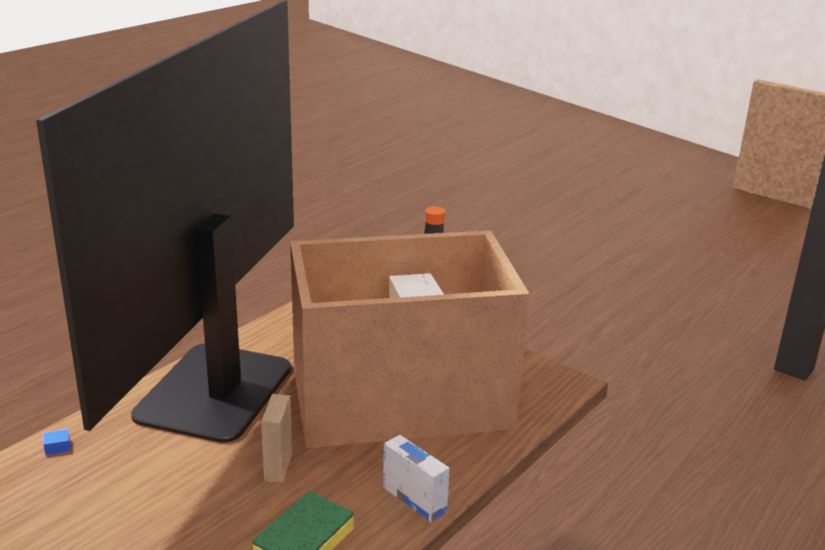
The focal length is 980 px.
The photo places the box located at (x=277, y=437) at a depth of 124 centimeters.
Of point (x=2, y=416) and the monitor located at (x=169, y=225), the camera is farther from point (x=2, y=416).
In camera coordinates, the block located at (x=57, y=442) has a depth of 131 centimeters.
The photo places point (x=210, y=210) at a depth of 134 centimeters.
